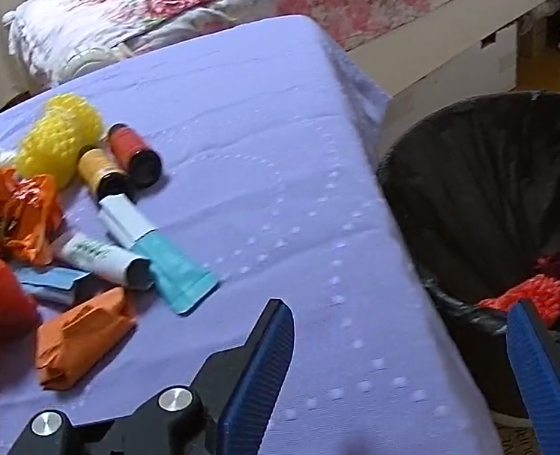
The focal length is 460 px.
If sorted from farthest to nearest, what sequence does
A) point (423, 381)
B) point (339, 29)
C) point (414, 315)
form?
1. point (339, 29)
2. point (414, 315)
3. point (423, 381)

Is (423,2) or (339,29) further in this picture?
(423,2)

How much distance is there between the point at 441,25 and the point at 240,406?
1.154m

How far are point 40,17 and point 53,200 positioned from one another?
1.025m

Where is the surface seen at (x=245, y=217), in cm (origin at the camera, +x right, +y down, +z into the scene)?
(-1.7, -0.5, 22.6)

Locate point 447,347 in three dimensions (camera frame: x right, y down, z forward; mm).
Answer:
(63, 48, 167)

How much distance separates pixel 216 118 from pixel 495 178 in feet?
0.839

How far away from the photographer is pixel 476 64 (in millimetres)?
1201

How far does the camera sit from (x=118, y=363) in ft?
0.604

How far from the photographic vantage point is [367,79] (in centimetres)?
47.5

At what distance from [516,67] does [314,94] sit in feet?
4.402

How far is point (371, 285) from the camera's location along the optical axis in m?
0.176

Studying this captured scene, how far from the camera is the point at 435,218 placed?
0.367 metres

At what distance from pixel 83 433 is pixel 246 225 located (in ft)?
0.490

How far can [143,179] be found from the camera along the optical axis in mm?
271

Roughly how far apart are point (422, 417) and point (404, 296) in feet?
0.167

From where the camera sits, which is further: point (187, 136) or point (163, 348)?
point (187, 136)

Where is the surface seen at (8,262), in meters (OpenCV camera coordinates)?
(-0.176, 0.025, 0.258)

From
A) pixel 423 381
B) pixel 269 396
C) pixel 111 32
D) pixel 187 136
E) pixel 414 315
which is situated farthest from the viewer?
pixel 111 32

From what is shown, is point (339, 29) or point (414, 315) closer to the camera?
point (414, 315)

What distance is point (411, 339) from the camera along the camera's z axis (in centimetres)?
15.7

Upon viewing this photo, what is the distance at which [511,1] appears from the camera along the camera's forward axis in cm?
117.1

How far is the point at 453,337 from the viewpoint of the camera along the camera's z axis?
0.244 m
